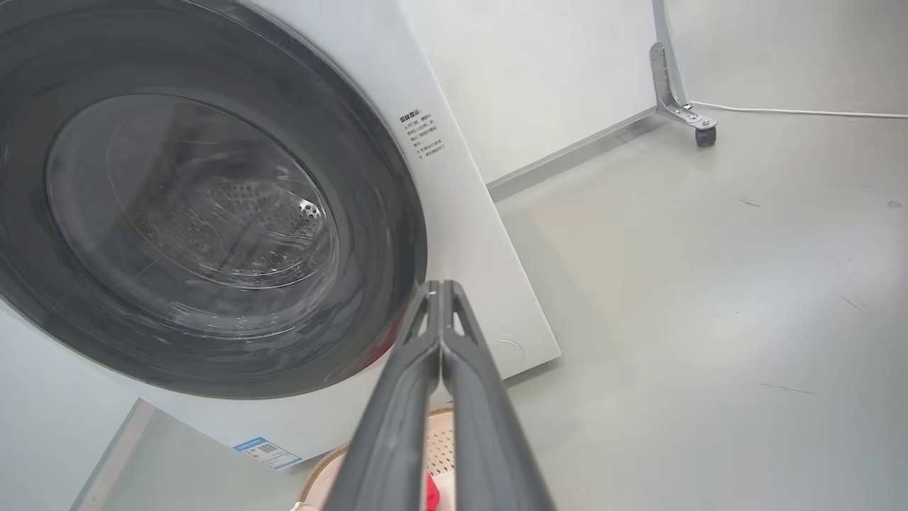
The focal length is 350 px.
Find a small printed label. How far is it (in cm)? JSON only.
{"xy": [421, 128], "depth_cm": 35.5}
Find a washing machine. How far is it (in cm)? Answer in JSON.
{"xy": [244, 194], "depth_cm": 40.5}
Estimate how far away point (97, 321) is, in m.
0.42
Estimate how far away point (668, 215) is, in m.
0.75
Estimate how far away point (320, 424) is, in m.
0.60
